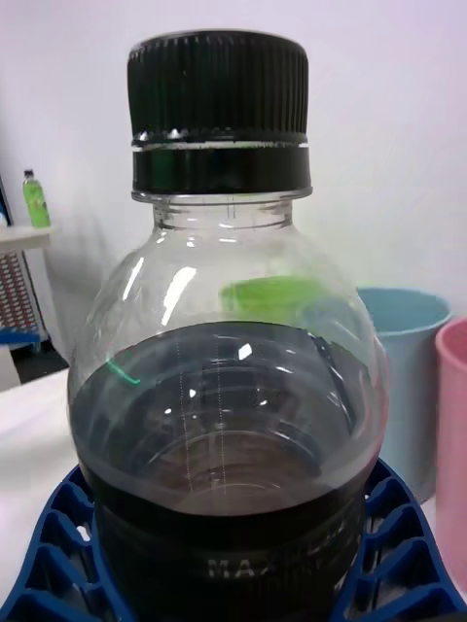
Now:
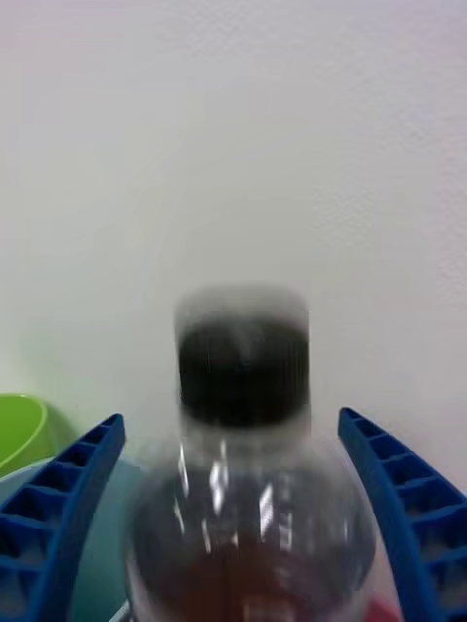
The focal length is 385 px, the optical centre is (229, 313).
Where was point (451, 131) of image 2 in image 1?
out of view
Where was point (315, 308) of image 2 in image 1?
out of view
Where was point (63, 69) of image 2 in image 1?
[400, 38]
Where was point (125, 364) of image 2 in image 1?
[402, 231]
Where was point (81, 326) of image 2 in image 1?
[367, 210]
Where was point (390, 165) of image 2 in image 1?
out of view
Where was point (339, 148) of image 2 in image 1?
out of view
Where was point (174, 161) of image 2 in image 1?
out of view
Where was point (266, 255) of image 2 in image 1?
out of view
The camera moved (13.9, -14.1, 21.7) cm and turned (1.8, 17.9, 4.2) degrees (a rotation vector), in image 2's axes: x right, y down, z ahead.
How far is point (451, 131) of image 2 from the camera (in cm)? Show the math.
Same point in image 1: out of view, so can't triangulate
Depth ≈ 14.2 cm
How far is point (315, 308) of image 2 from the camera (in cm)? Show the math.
Same point in image 1: out of view, so can't triangulate
Depth ≈ 19.8 cm
